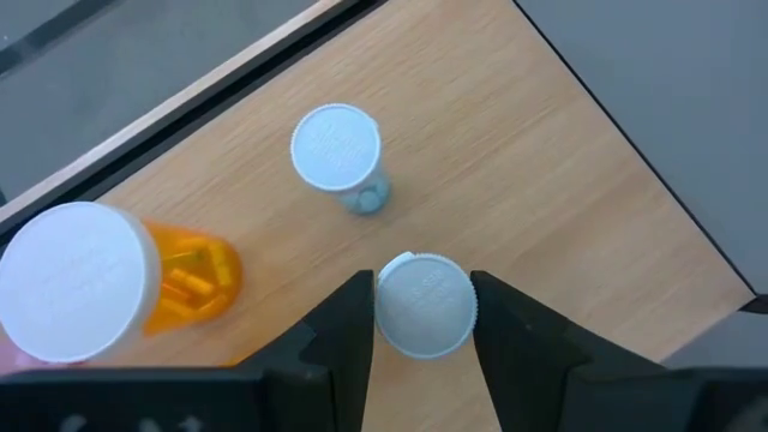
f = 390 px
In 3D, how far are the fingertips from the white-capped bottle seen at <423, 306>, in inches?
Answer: 0.5 in
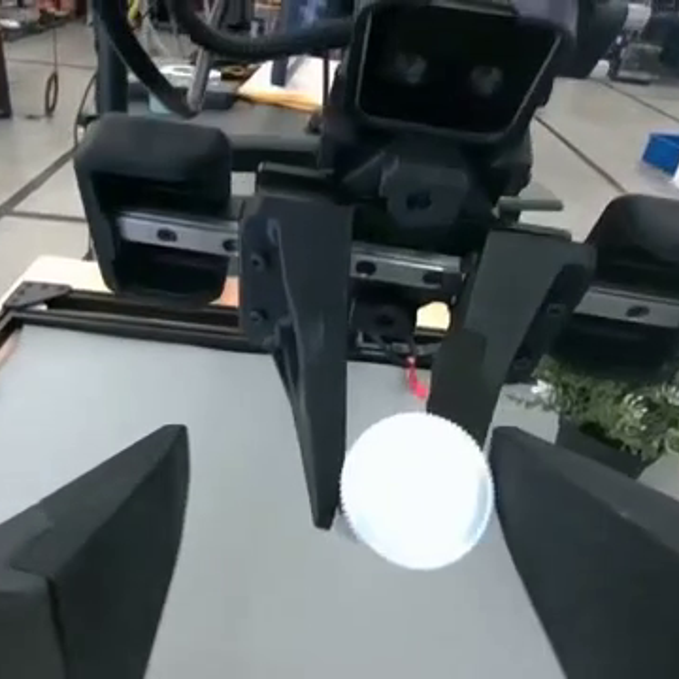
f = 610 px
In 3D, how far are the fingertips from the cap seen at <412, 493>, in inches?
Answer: 0.6 in
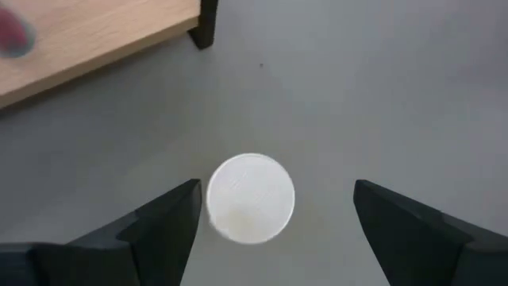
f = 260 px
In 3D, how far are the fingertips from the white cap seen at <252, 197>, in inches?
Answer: 1.1 in
